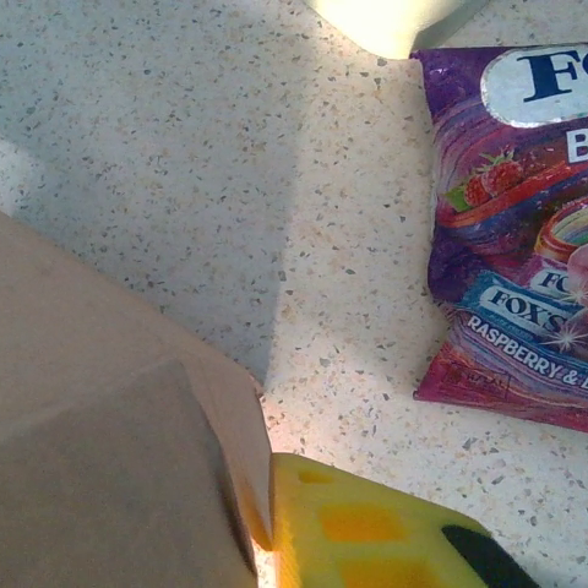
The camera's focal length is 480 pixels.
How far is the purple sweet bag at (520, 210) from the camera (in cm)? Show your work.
Physical span ≈ 13.2 cm
Edge pixels: (520, 48), (520, 417)
Apparent span = 417 - 48 = 369 px
Depth = focal length × physical span / apparent span = 480 × 13.2 / 369 = 17.2 cm
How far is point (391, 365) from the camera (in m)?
0.193
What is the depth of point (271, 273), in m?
0.207
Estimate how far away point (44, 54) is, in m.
0.244
